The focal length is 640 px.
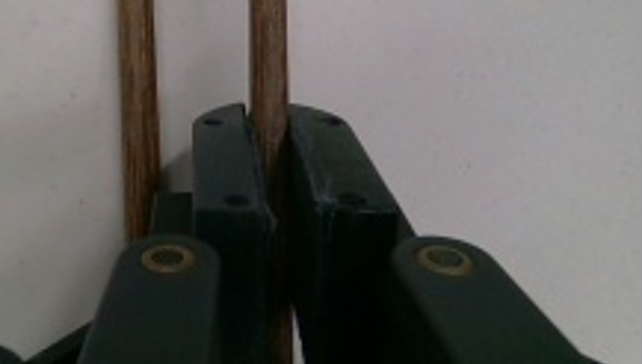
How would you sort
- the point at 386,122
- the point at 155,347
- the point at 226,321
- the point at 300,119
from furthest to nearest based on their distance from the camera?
the point at 386,122
the point at 300,119
the point at 226,321
the point at 155,347

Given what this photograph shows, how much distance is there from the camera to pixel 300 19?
126 millimetres

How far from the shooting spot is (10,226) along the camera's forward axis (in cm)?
9.9

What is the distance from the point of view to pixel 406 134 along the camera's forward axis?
0.455ft

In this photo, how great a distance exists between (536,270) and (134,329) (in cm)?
11.7

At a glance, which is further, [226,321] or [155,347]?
[226,321]

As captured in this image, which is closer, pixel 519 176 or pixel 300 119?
pixel 300 119

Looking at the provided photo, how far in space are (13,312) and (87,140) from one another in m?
0.03

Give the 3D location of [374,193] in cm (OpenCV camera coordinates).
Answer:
(0.6, 0.1, 8.4)

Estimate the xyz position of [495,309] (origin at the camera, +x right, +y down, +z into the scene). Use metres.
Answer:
(0.017, 0.013, 0.070)

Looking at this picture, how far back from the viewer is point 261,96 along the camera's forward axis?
0.317 ft

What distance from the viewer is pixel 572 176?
163 millimetres

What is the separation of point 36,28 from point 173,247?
0.05 m

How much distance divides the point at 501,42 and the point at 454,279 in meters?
0.09

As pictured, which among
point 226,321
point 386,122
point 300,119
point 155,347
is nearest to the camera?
point 155,347

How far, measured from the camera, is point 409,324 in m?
0.07

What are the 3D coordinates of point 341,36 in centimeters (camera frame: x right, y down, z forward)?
(0.4, -2.9, 13.1)

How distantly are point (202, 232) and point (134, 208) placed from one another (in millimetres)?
37

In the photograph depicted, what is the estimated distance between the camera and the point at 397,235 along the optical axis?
0.08 m

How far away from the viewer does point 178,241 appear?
7.4 cm

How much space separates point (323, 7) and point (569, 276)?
0.284 ft

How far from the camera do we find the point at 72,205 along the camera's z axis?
10.4cm

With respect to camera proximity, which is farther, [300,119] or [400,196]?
[400,196]
